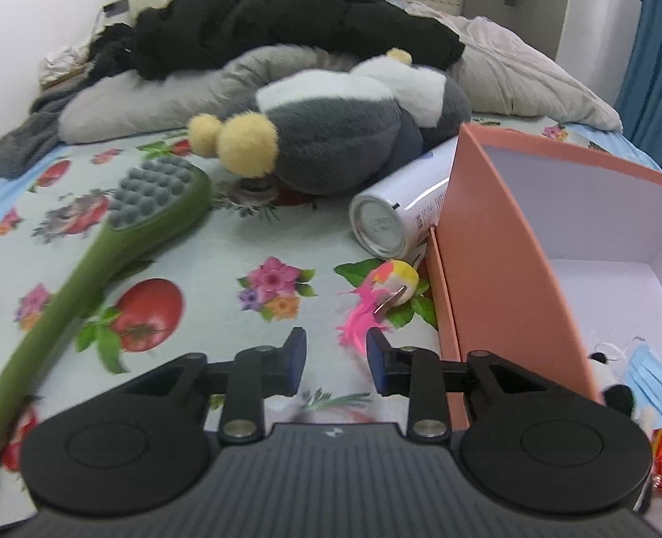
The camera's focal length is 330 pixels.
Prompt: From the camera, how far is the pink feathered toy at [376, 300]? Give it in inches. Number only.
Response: 8.8

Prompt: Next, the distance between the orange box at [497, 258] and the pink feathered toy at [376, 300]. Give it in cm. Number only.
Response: 10.2

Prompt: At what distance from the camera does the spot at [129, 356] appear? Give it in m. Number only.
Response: 0.197

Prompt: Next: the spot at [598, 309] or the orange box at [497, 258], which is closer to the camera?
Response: orange box at [497, 258]

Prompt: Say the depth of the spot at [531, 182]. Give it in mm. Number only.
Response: 194

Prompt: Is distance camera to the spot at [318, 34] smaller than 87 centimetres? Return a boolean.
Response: True

